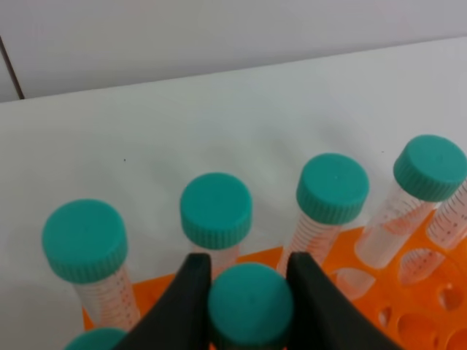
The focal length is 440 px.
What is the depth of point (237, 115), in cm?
31.2
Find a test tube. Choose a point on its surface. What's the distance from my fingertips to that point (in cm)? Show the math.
Where the fingertips would meet: at (249, 284), depth ≈ 12.4 cm
Test tube: at (250, 305), depth ≈ 10.2 cm
Forward = object depth - fingertip depth = 10.2 - 12.4 = -2.2 cm
Right of the fingertips ≈ 0.0 cm
Down from the fingertips ≈ 0.0 cm
Straight-line distance = sqrt(forward^2 + right^2 + down^2) = sqrt((-2.2)^2 + 0.0^2 + 0.0^2) = 2.2 cm
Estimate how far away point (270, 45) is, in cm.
35.9
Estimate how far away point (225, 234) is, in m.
0.115
